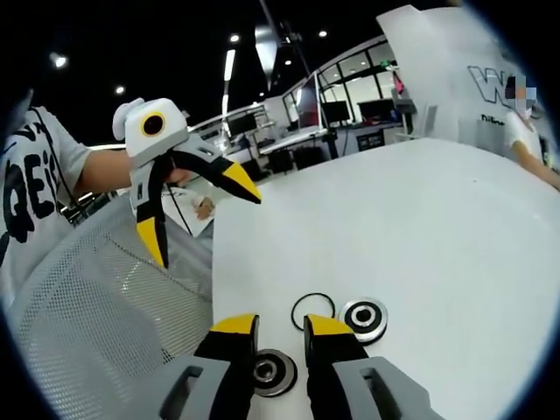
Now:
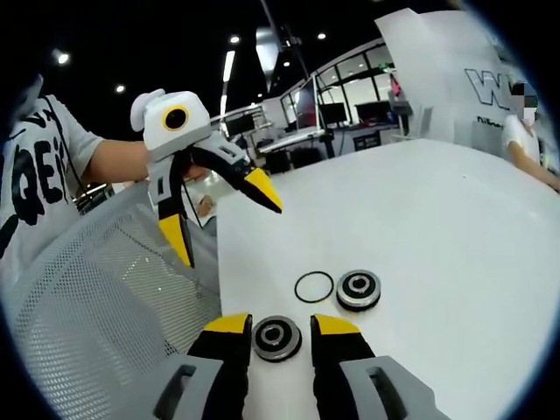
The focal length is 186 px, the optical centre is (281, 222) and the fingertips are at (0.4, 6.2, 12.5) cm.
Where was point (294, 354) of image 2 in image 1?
[290, 388]
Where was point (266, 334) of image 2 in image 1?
[259, 370]
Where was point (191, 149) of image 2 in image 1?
[171, 153]
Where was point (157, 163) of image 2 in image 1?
[139, 169]
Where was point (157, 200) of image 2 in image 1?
[136, 205]
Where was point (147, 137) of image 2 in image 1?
[128, 145]
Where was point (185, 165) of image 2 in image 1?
[166, 170]
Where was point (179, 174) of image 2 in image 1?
[160, 178]
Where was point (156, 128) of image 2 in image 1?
[135, 135]
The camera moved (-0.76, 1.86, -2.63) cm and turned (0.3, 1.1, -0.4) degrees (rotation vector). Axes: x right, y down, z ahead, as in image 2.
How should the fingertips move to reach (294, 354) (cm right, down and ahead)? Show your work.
Same point in image 1: (290, 388)
Lens distortion: too large to triangulate
Estimated depth ≈ 12.5 cm
Right of the camera ≈ 1.0 cm
Down from the camera ≈ 10.9 cm
Offset = (right, down, depth) − fingertips = (1.0, 10.9, 12.5) − (0.4, 6.2, 12.5) = (0.6, 4.7, 0.0) cm
Would the fingertips close on that exact spot? no
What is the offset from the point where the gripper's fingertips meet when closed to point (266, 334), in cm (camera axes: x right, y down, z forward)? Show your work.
Same point in image 1: (259, 370)
Lens distortion: too large to triangulate
Estimated depth ≈ 13.4 cm
Right of the camera ≈ -1.3 cm
Down from the camera ≈ 9.3 cm
Offset = (right, down, depth) − fingertips = (-1.3, 9.3, 13.4) − (0.4, 6.2, 12.5) = (-1.7, 3.1, 0.9) cm
Would the fingertips close on that exact spot? no
